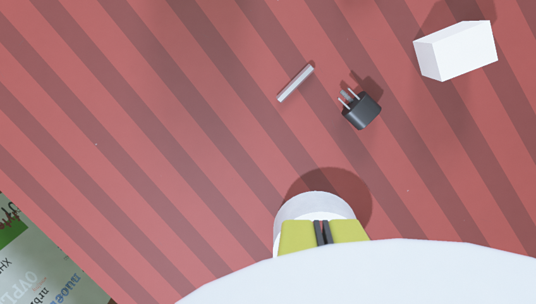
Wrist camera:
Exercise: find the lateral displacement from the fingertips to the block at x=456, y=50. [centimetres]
Right by 13.9 centimetres.

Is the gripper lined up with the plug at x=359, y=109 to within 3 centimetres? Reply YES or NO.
NO.

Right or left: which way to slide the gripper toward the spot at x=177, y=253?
Left.

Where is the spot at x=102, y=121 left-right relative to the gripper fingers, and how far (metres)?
Left by 0.191 metres.

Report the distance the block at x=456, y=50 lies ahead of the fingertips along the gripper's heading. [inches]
9.5 inches.

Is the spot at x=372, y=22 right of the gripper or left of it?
Right.

